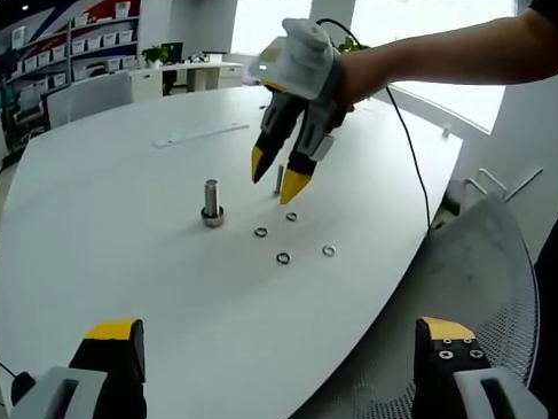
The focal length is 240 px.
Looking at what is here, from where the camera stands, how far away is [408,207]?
46.8 centimetres

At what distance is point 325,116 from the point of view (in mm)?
236

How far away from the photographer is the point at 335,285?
28.8cm

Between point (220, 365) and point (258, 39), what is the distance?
4004 millimetres

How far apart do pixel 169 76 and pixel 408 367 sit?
3405 mm

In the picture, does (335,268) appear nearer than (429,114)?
Yes

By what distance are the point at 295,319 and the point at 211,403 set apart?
4.95 inches

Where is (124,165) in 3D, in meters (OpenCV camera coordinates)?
(-0.337, -0.099, 0.448)

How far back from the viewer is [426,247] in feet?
1.24

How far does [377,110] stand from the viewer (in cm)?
137.5

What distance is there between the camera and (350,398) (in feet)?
0.57

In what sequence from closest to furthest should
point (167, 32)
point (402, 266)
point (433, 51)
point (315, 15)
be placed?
point (433, 51)
point (402, 266)
point (315, 15)
point (167, 32)

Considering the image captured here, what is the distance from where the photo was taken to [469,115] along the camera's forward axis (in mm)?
1733

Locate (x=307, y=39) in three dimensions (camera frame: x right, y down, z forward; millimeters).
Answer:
(25, -140, 164)

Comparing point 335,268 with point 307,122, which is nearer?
point 307,122

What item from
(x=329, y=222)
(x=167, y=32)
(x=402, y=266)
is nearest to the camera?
(x=402, y=266)

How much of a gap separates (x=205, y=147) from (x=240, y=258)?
35.5cm

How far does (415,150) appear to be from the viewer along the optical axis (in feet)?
2.72

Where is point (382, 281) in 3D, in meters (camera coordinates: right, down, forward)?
(0.141, 0.097, 0.300)

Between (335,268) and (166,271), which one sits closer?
(166,271)

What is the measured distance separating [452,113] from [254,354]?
262.1 cm

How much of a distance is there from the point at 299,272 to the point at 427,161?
0.74 metres

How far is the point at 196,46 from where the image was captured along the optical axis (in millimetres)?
3799
